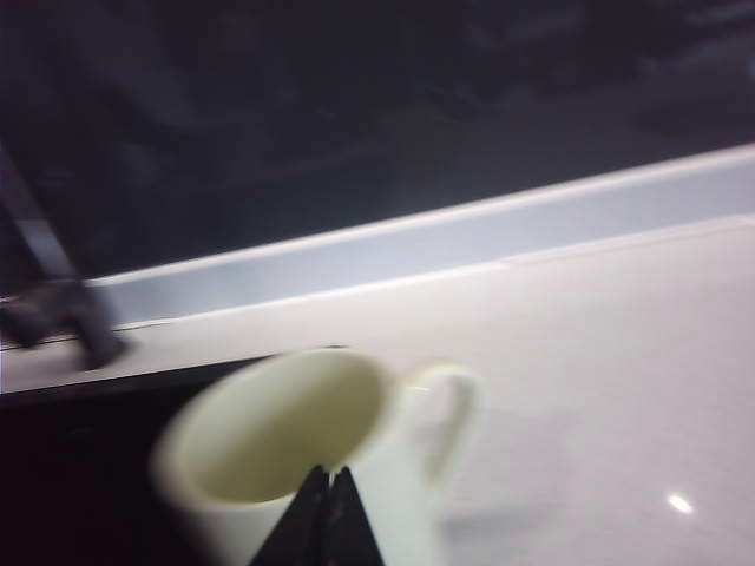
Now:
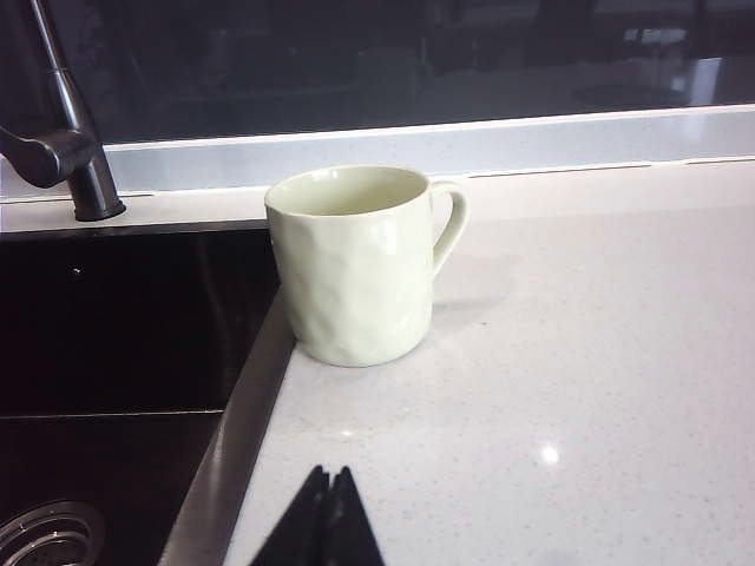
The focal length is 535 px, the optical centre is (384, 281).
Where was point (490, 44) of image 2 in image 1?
[516, 106]
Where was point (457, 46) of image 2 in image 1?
[475, 116]
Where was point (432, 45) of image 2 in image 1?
[445, 119]
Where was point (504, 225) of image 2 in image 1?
[556, 349]
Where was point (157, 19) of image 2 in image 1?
[139, 140]
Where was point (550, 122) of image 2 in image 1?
[605, 187]
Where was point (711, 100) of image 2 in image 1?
out of view
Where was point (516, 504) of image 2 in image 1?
out of view
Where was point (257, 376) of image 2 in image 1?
out of view
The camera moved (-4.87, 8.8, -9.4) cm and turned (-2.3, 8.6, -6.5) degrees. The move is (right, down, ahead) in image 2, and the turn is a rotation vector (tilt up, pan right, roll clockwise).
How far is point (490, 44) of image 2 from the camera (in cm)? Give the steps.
Same point in image 1: (516, 106)
Lens distortion: small
Without the rotation = (516, 106) rotated by (2.3, -8.6, 6.5) degrees = (454, 99)
Parallax in y = 99 − 44 = 55 px
Pixels from centre = 99 − 281 = -182 px
Depth = (focal length × move down − pixels from centre × move ahead) ÷ parallax = (535 × 8.8 − (-182) × (-9.4)) ÷ 55 = (4708 − 1710.8) ÷ 55 = 2997.2 ÷ 55 = 54.5 cm
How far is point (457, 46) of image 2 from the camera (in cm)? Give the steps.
Same point in image 1: (475, 116)
Lens distortion: small
Without the rotation = (475, 116) rotated by (2.3, -8.6, 6.5) degrees = (414, 102)
Parallax in y = 102 − 46 = 56 px
Pixels from centre = 102 − 281 = -179 px
Depth = (focal length × move down − pixels from centre × move ahead) ÷ parallax = (535 × 8.8 − (-179) × (-9.4)) ÷ 56 = (4708 − 1682.6) ÷ 56 = 3025.4 ÷ 56 = 54.0 cm
